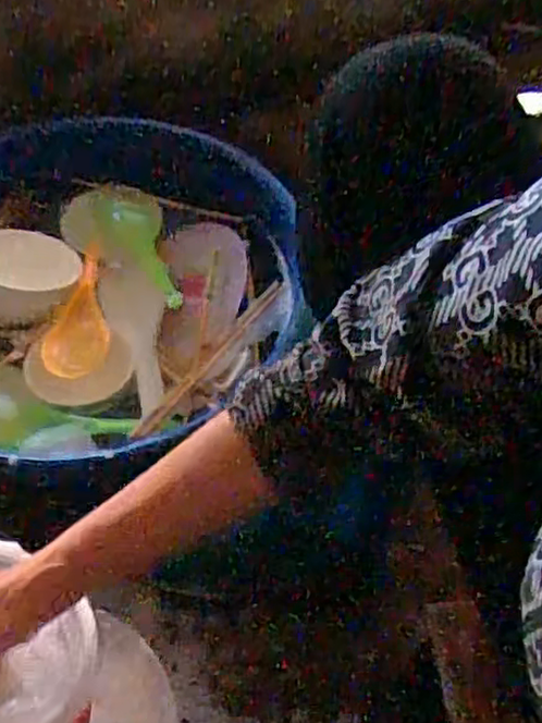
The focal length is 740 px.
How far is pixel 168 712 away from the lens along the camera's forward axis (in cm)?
37.3

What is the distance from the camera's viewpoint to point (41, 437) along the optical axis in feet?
2.234

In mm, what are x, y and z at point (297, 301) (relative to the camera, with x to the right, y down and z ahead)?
(26, -56, 759)

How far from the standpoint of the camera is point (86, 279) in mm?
808

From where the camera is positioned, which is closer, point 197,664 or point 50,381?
point 197,664

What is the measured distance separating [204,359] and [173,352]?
1.31 inches

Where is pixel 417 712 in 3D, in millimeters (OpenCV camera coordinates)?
(75, 179, 358)

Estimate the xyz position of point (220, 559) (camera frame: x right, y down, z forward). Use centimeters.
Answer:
(-2.8, 10.9, 39.7)

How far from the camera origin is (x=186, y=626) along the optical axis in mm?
390

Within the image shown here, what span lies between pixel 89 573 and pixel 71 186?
1.907ft

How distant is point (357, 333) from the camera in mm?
372

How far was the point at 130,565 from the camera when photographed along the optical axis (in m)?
0.397

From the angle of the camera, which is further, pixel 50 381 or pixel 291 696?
pixel 50 381

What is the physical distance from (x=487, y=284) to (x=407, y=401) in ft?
0.217

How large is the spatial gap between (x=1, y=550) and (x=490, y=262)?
1.222 ft

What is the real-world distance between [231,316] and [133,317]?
0.103m

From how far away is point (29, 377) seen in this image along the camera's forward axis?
73.7 centimetres

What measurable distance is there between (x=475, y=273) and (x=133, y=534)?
221 millimetres

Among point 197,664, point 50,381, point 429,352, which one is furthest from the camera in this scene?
point 50,381

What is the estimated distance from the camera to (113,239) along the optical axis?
84.7 cm

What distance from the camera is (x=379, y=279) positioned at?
0.384 meters

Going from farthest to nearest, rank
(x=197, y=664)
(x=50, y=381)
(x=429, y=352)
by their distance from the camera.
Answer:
(x=50, y=381) > (x=197, y=664) > (x=429, y=352)
